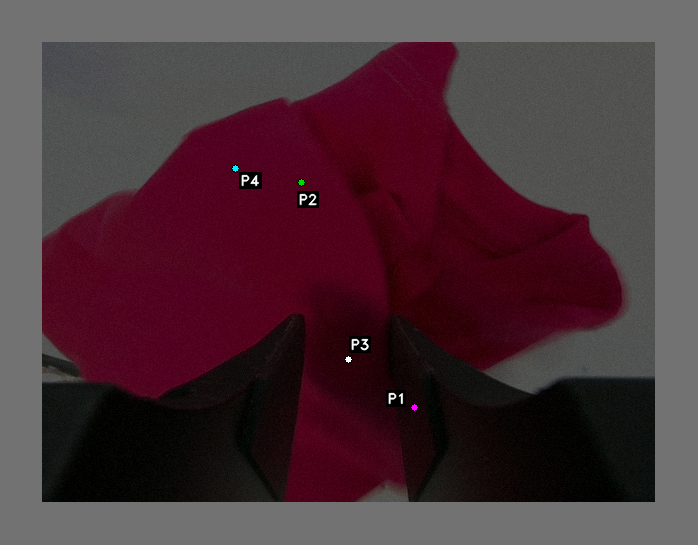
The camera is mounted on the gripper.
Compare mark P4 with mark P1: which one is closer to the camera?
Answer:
mark P1
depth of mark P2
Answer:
167 millimeters
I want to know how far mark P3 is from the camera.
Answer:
170 millimeters
